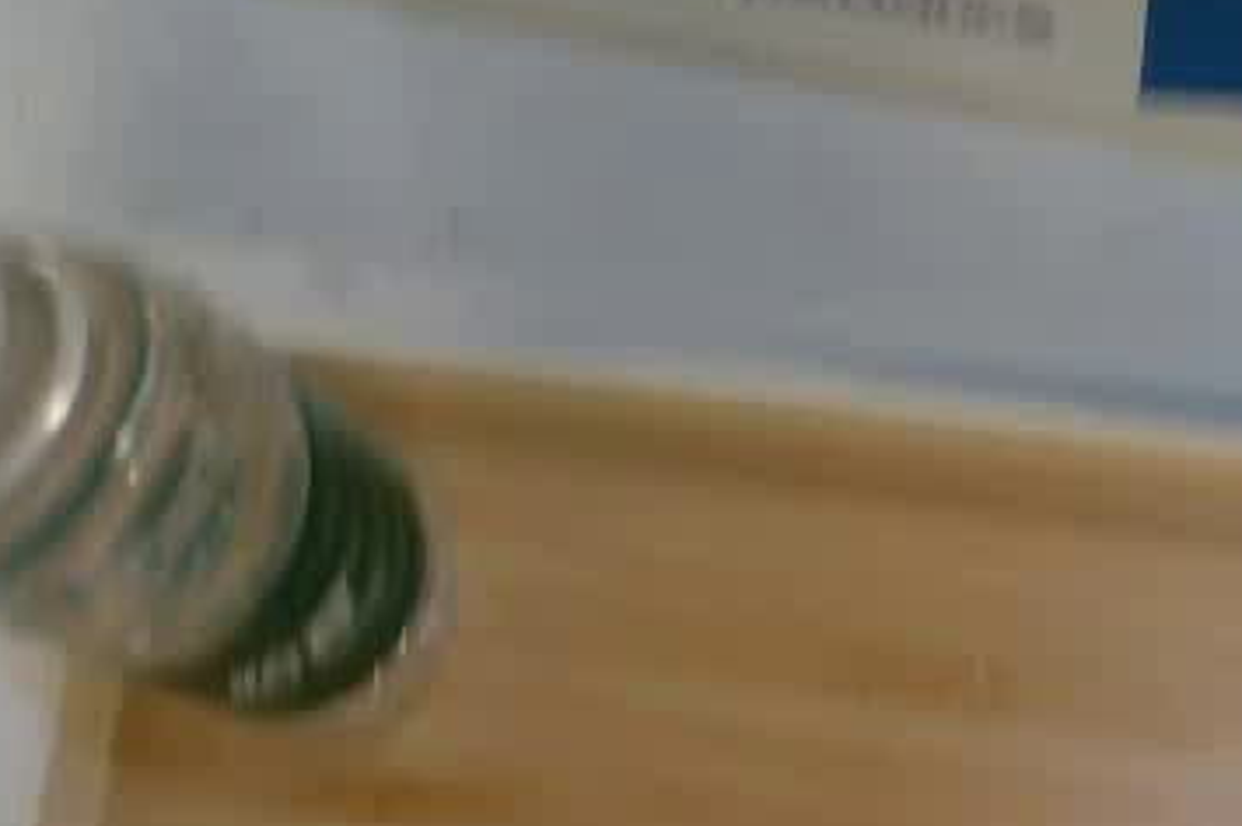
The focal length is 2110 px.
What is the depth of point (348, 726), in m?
0.435
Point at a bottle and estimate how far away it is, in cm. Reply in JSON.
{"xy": [68, 435], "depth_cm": 29.3}
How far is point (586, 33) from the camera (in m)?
0.462
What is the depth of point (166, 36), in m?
0.479
